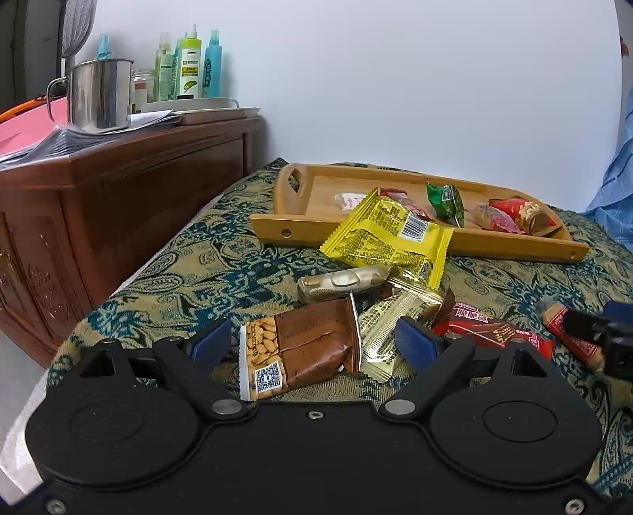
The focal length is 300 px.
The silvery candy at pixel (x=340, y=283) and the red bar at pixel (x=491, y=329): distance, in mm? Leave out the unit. 95
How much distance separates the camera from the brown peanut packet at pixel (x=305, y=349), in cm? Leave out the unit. 14.0
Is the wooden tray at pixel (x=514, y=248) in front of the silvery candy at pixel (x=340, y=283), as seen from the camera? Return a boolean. false
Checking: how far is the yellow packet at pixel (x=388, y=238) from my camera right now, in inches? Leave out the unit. 8.4
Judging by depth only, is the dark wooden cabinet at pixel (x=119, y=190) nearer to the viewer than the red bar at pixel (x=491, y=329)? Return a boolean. false
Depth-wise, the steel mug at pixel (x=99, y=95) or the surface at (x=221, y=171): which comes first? steel mug at pixel (x=99, y=95)
